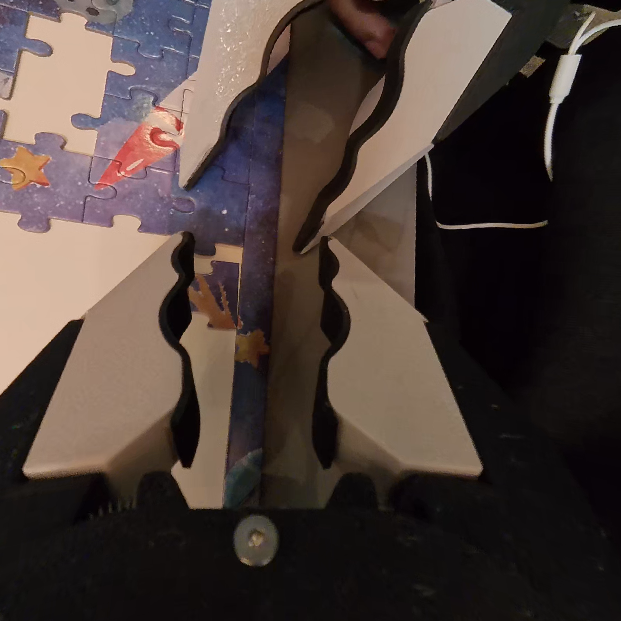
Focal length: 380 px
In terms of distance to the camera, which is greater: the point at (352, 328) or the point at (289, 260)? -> The point at (289, 260) is farther.
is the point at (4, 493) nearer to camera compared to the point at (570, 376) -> Yep
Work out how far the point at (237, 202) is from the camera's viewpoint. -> The point at (237, 202) sits about 15.8 centimeters away.
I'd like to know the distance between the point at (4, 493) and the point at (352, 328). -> My estimate is 7.3 centimeters.
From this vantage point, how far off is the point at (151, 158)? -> 14.5 centimeters, roughly.
